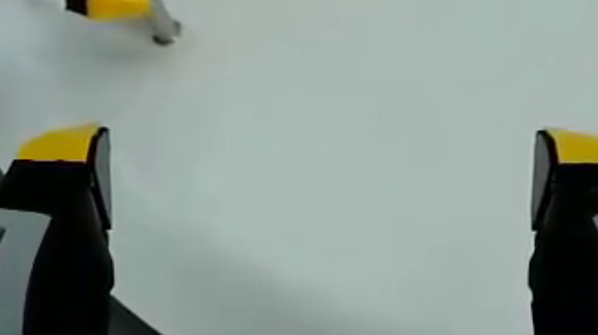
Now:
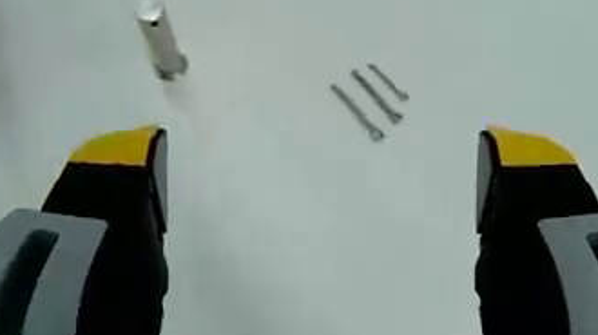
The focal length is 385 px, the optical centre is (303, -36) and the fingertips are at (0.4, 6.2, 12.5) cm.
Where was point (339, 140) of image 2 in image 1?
[324, 7]
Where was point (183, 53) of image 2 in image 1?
[176, 20]
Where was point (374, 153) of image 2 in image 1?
[355, 1]
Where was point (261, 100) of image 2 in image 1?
[250, 15]
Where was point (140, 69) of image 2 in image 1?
[140, 46]
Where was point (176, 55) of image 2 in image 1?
[171, 23]
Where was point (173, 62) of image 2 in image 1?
[168, 30]
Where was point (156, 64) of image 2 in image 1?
[154, 36]
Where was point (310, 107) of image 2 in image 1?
[287, 0]
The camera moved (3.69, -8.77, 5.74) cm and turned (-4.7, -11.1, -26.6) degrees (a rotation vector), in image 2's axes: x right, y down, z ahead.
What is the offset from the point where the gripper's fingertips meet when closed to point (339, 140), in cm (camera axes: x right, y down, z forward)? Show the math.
Match in image 1: (324, 7)
Lens distortion: too large to triangulate
Depth ~ 23.2 cm
Right of the camera ~ 2.4 cm
Down from the camera ~ 11.5 cm
Offset = (right, down, depth) - fingertips = (2.4, 11.5, 23.2) - (0.4, 6.2, 12.5) = (2.0, 5.3, 10.7) cm
If I closed now, would that point be between the fingertips? no
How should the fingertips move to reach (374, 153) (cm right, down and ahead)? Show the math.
Match in image 1: (355, 1)
Lens distortion: too large to triangulate
Depth ~ 22.5 cm
Right of the camera ~ 4.6 cm
Down from the camera ~ 12.3 cm
Offset = (right, down, depth) - fingertips = (4.6, 12.3, 22.5) - (0.4, 6.2, 12.5) = (4.2, 6.1, 10.0) cm
If I closed now, would that point be between the fingertips? no
